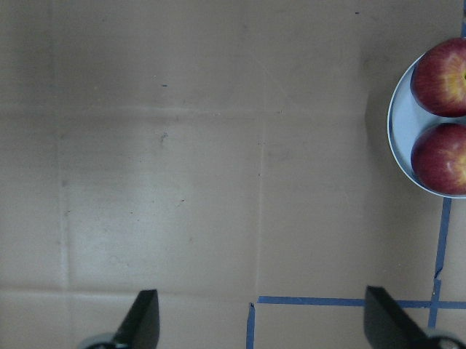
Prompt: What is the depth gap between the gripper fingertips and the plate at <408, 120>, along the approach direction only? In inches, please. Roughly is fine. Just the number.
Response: 10

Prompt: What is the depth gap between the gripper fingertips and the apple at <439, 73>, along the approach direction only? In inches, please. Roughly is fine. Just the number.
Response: 7

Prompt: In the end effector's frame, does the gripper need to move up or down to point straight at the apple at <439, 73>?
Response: up

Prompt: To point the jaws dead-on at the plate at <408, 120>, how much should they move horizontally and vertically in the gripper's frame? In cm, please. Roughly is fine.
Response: 19 right, 10 up

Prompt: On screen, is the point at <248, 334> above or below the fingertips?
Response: below

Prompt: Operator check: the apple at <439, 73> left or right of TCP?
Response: right

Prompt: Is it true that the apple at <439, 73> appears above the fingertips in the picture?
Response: yes

